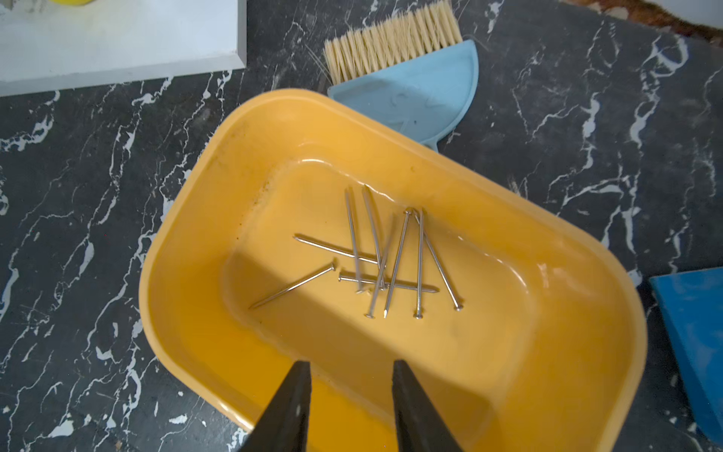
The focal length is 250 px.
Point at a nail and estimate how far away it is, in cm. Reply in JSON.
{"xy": [330, 267], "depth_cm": 19.9}
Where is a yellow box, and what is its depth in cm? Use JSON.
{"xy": [528, 364], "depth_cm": 17.0}
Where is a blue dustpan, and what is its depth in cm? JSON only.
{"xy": [415, 96], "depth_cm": 21.0}
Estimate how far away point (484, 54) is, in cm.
21.6
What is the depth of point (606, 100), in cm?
20.1
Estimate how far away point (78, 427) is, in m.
0.207
